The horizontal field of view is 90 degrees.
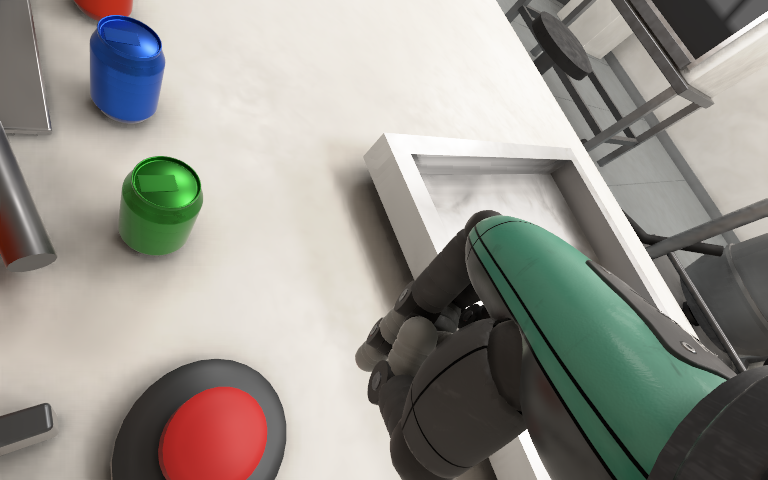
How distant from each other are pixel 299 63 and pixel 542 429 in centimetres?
57.9

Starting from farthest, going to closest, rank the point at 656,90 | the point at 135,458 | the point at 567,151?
the point at 656,90 > the point at 567,151 > the point at 135,458

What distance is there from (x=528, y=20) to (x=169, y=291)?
3581mm

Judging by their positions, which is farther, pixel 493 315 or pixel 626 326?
pixel 493 315

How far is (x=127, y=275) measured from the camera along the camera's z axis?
314mm

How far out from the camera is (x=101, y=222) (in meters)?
0.321

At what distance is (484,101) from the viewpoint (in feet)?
2.776

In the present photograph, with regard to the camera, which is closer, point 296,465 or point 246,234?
point 296,465

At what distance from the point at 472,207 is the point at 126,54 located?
0.457 meters

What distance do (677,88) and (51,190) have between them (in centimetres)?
312.1

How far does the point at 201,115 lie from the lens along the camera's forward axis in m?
0.421

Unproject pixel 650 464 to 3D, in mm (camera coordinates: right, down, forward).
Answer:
(42, 35, 60)

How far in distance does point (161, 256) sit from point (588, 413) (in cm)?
35.3

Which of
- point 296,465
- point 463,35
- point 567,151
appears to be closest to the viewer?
point 296,465

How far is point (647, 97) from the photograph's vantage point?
5472 mm

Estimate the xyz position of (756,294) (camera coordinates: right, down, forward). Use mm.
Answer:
(2159, 316, 2220)

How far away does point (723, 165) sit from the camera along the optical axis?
494.7 cm

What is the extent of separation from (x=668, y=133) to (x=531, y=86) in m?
5.664

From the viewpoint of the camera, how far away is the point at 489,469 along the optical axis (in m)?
0.429

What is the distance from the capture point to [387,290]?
0.459 m

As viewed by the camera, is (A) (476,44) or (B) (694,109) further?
(B) (694,109)

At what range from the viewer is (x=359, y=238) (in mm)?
471

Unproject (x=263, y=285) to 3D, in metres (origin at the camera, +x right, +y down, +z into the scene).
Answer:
(-0.118, 0.045, 0.375)
